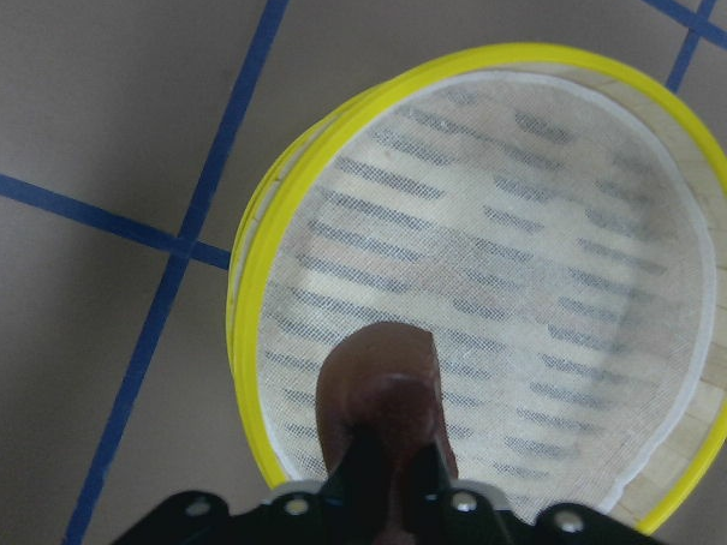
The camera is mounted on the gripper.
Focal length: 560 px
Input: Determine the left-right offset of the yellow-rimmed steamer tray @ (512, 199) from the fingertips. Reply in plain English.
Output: The lateral move that lines the hand up with the yellow-rimmed steamer tray @ (512, 199) is 6 cm right.
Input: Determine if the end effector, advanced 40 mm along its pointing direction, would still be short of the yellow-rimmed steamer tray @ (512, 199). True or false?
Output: True.
